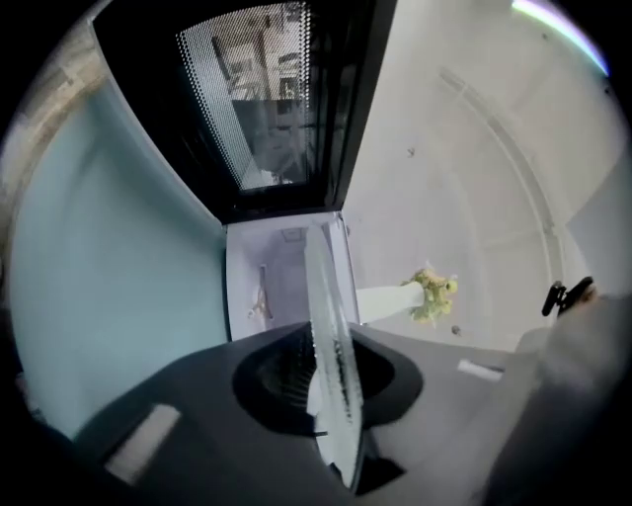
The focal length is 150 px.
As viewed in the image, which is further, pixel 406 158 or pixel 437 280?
pixel 406 158

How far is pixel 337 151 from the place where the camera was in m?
0.167

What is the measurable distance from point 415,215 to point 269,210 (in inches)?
118.51

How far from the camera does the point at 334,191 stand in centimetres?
22.7

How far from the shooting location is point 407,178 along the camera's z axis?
2451 millimetres

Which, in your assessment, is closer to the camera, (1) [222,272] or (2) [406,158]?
(1) [222,272]

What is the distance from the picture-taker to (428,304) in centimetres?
35.5

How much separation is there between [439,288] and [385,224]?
10.753 ft

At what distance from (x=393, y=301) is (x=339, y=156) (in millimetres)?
364

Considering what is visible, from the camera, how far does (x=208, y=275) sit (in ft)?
0.687

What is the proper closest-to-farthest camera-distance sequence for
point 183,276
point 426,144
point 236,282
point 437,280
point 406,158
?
point 183,276 < point 236,282 < point 437,280 < point 426,144 < point 406,158

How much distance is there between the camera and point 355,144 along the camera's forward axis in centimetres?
15.0

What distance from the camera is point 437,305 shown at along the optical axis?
13.63 inches

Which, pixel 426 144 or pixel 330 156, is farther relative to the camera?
pixel 426 144

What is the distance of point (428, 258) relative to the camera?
7.524ft

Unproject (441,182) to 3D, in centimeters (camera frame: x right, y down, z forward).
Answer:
(200.1, -111.5, 183.2)

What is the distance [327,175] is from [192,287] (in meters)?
0.253

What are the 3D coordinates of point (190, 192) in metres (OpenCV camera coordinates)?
(-0.182, -0.087, 0.169)

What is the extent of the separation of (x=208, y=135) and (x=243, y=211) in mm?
141

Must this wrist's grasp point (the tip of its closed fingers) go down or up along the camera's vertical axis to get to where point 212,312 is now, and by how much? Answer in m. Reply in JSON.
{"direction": "down", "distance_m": 0.044}

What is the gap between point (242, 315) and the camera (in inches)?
9.49

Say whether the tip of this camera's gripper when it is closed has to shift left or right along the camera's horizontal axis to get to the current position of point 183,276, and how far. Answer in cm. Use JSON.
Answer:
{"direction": "left", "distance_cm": 17.7}

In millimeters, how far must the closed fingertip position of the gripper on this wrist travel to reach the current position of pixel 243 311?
201

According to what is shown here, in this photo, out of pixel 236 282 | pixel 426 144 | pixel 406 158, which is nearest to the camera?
pixel 236 282

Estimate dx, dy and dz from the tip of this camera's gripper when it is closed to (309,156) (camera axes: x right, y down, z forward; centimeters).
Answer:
(-1.7, -18.4, 7.4)

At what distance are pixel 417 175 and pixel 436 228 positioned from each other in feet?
3.388

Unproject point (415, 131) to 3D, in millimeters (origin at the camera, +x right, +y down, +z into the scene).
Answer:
(1759, -2139, 1928)
